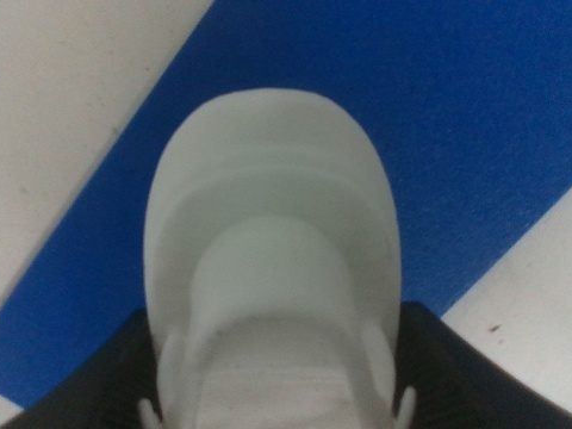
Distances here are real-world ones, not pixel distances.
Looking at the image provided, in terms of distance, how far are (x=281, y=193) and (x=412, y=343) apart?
41 millimetres

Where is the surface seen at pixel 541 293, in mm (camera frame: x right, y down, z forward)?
(66, 21, 144)

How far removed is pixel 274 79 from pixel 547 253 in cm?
8.2

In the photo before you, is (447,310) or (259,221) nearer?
(259,221)

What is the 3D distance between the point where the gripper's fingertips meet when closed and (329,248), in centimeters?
2.4

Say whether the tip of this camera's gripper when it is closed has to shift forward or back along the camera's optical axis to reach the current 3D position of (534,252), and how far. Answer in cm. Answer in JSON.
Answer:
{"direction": "forward", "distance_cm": 2.1}

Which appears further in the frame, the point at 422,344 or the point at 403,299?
the point at 403,299

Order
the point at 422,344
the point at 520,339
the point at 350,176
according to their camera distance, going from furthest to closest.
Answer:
the point at 520,339 → the point at 350,176 → the point at 422,344

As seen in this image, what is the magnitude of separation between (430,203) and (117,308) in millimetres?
84

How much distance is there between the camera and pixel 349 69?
0.397ft

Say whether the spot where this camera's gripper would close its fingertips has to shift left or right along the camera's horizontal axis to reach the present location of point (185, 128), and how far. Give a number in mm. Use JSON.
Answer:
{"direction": "left", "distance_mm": 22}

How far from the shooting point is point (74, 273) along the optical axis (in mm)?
136

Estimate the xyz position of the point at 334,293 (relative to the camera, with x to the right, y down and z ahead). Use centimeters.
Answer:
(1.0, 1.6, 11.1)

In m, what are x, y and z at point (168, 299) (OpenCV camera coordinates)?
(-0.026, 0.019, 0.120)

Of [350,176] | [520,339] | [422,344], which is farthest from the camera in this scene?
[520,339]

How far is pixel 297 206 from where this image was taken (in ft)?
0.388

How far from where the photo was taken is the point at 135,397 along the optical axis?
99mm

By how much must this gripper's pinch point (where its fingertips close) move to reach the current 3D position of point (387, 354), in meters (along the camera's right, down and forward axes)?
(0.023, 0.001, 0.000)

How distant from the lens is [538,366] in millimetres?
150

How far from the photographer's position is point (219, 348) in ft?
0.344

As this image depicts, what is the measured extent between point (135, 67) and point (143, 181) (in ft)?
0.087

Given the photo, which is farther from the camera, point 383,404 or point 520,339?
point 520,339

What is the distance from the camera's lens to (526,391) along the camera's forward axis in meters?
0.083

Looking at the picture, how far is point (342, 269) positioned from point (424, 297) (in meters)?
0.032

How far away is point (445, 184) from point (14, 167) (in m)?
0.103

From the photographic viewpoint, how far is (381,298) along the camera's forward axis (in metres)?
0.131

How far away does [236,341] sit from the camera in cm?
10.4
